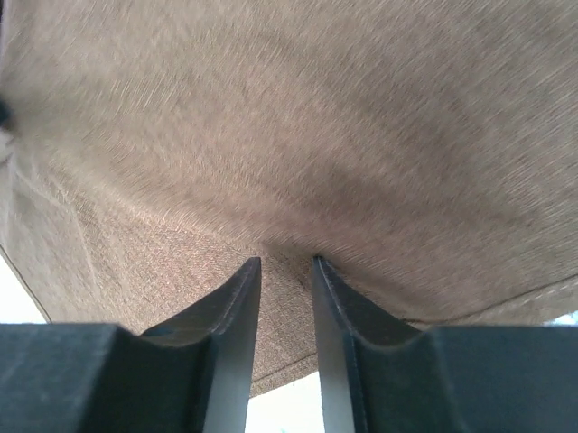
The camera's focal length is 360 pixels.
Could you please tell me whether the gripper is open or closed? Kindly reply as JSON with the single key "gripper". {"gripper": "open"}
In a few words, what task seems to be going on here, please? Handling or folding a cloth
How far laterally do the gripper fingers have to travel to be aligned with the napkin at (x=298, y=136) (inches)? right by 0.2 inches
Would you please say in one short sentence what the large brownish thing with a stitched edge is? It is a piece of brownish fabric with a hemmed edge.
